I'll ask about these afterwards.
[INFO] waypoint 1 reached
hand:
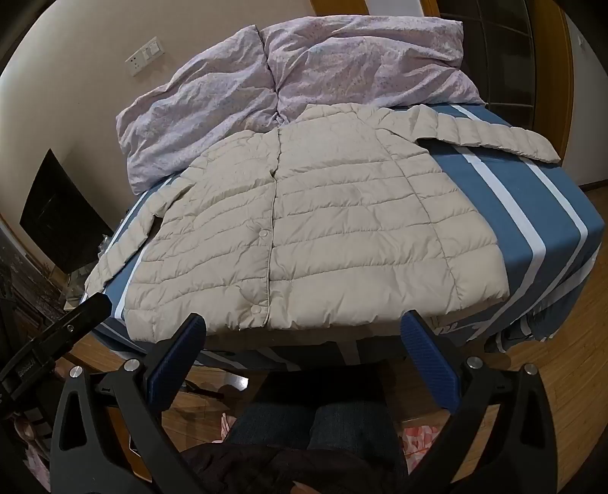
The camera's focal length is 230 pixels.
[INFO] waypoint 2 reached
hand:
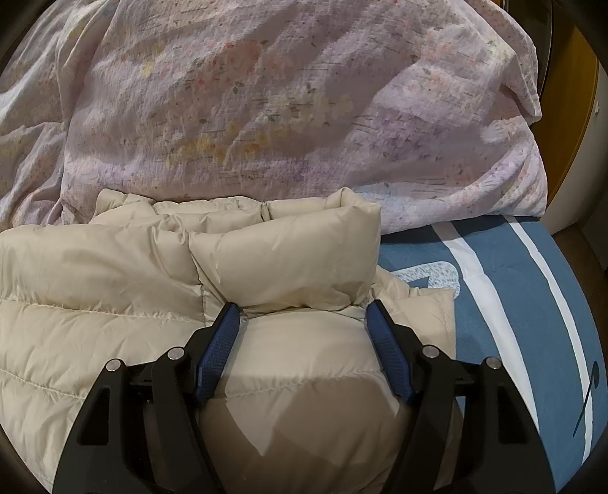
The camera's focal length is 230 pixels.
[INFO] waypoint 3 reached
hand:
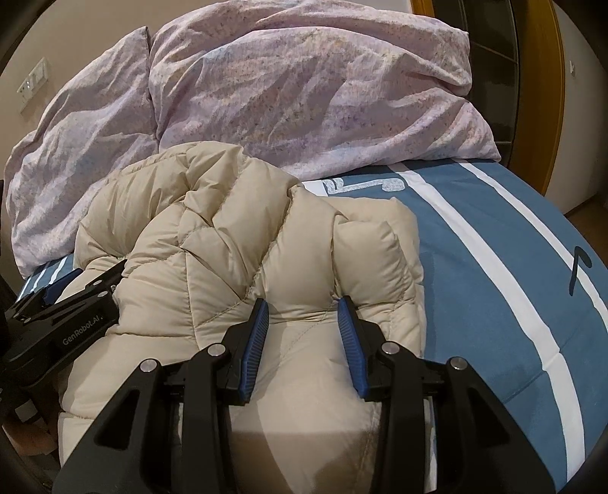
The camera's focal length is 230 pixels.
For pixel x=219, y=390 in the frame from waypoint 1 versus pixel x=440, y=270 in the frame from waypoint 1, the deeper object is pixel x=219, y=390 in the frame from waypoint 1.
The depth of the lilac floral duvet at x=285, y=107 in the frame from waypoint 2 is 11 cm.
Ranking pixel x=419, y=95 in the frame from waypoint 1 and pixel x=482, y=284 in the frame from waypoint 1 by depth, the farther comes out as pixel x=419, y=95 in the frame from waypoint 1.
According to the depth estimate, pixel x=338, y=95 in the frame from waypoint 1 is 51 cm from the camera.
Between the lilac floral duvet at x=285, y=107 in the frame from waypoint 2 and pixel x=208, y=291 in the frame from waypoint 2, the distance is 10 cm.
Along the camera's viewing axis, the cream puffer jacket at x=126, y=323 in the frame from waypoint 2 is 9 cm out.
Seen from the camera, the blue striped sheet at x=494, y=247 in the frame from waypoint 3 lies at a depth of 17 cm.
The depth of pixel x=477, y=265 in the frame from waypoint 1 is 18 cm.
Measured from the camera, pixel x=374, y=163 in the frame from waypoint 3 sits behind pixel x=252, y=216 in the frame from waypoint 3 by 18 cm.
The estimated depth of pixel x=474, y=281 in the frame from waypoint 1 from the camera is 18 cm.
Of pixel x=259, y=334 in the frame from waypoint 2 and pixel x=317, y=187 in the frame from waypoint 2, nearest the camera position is pixel x=259, y=334 in the frame from waypoint 2.
